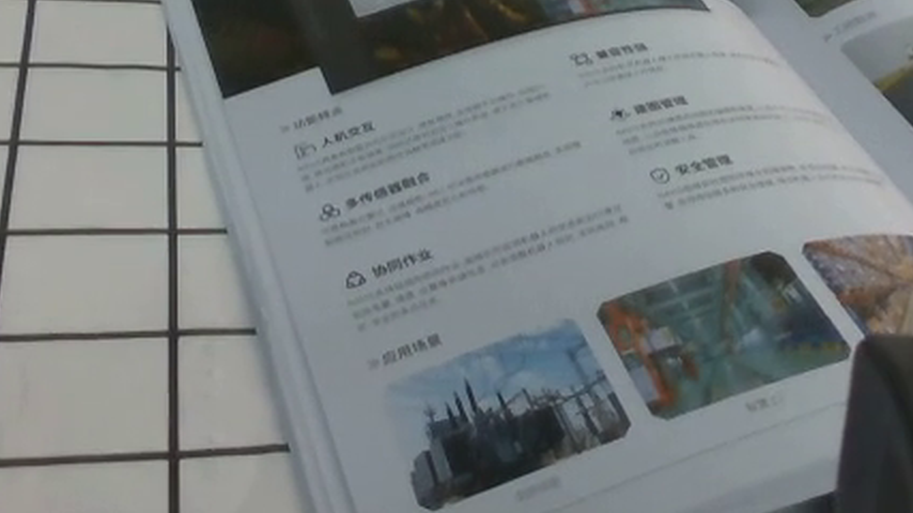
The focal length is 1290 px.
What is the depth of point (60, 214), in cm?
38.8
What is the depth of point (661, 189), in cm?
38.0
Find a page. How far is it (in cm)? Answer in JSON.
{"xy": [552, 225], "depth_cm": 37.4}
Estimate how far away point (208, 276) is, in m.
0.377
